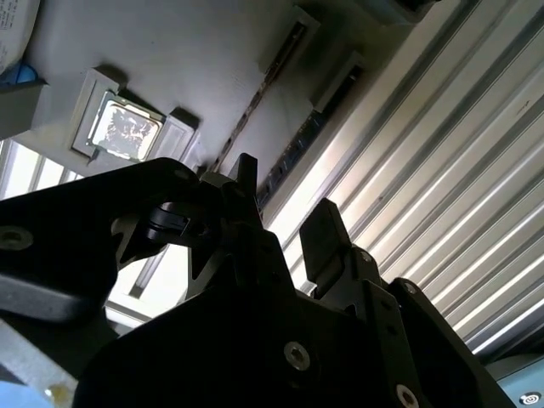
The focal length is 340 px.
Q1. Depth reading at the surface at x=338, y=263 (cm)? Answer in JSON.
A1. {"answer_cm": 12.0}

Q2. Let me know the depth of the surface at x=472, y=54. (Unit: cm) Answer in JSON.
A2. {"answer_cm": 19.4}

Q3. Depth-wise, the surface at x=488, y=142 or the surface at x=125, y=300: which comes first? Answer in JSON.
A3. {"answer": "surface at x=488, y=142"}

